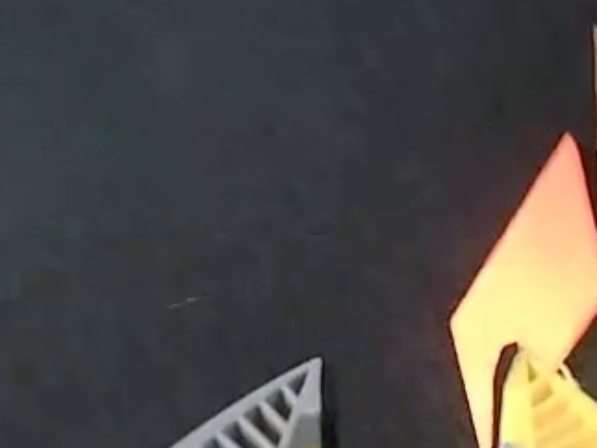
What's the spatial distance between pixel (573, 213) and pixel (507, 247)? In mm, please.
Approx. 16mm
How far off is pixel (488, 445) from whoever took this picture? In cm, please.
Approx. 18.4cm
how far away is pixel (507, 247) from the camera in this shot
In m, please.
Approx. 0.184m
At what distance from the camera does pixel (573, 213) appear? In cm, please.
Approx. 17.9cm
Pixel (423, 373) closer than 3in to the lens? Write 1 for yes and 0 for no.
0
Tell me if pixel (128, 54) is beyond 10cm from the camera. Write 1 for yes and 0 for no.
1
